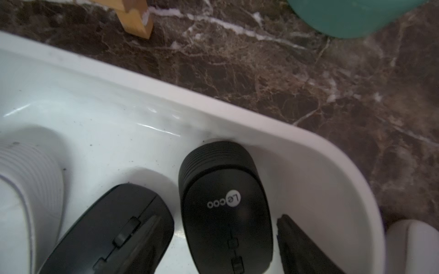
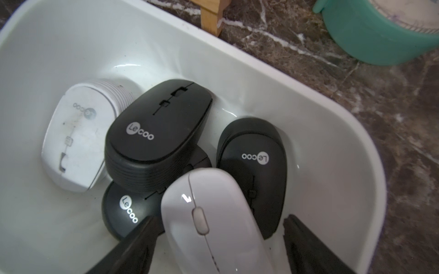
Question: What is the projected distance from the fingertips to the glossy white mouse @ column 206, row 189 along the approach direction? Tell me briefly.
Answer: Around 0.9 centimetres forward.

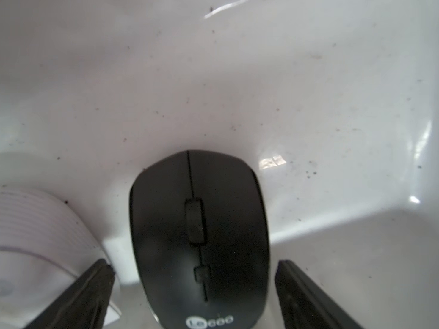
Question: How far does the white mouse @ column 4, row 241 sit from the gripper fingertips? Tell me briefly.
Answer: 7.7 centimetres in a straight line.

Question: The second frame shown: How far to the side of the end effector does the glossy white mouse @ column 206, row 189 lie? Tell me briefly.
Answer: Maybe 0.7 centimetres to the left.

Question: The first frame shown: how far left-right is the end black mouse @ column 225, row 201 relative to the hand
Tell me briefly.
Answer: 0.4 centimetres to the right or so.

